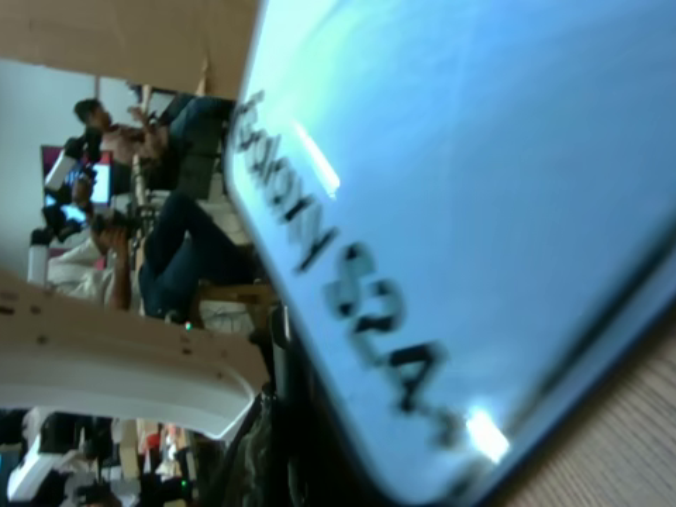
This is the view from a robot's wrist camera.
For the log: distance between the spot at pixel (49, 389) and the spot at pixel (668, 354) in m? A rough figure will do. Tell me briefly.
0.33 m

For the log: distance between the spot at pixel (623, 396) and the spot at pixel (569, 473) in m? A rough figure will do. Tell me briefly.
0.06 m

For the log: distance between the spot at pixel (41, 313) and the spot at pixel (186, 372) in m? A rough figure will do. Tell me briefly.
0.09 m

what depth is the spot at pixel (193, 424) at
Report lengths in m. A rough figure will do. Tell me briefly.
Close to 0.29 m.

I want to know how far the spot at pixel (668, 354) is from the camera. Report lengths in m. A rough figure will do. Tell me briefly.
Somewhere near 0.25 m.

